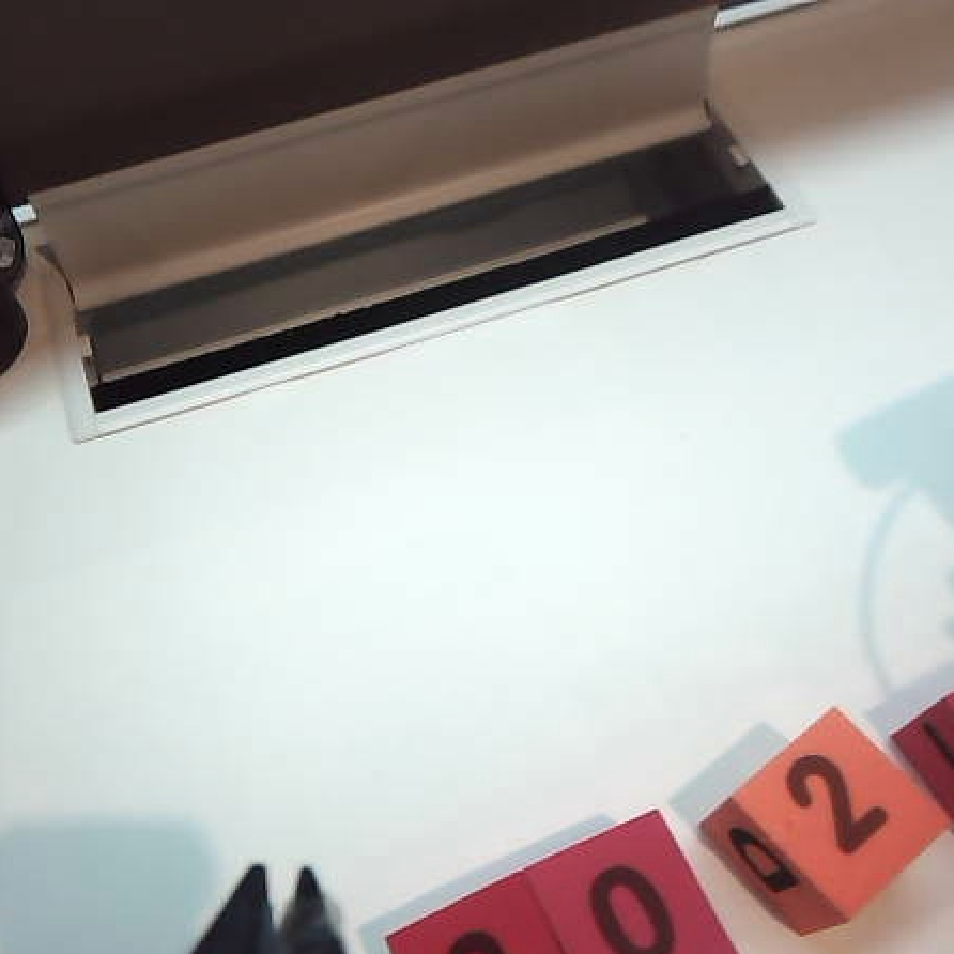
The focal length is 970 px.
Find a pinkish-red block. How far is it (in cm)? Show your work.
Location: (623, 899)
Edge pixels: (563, 947), (697, 880)
Span in pixels = √((697 − 563)² + (947 − 880)²) = 150 px
Real span ≈ 4.9 cm
Distance from the camera = focal length × real span ÷ span in pixels = 970 × 4.9 ÷ 150 = 31.7 cm
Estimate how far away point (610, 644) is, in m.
0.41
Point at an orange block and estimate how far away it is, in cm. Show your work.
Location: (818, 833)
Edge pixels: (754, 890), (892, 761)
Span in pixels = √((892 − 754)² + (890 − 761)²) = 189 px
Real span ≈ 6.8 cm
Distance from the camera = focal length × real span ÷ span in pixels = 970 × 6.8 ÷ 189 = 34.9 cm
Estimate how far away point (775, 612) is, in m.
0.41
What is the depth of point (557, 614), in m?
0.42
